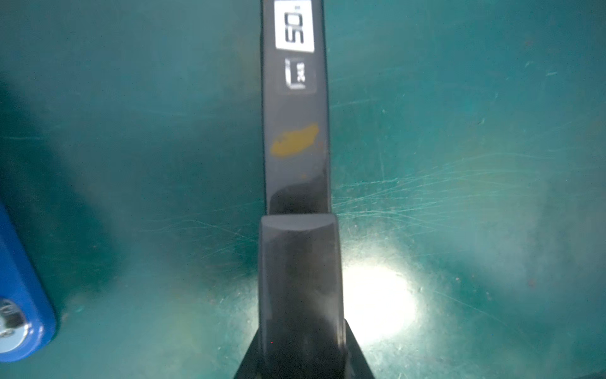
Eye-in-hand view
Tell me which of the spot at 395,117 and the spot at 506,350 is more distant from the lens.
That's the spot at 506,350.
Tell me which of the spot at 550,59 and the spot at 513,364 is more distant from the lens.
That's the spot at 513,364.
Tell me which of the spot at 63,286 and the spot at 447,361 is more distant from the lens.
That's the spot at 447,361.
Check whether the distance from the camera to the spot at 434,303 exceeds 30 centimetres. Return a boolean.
false
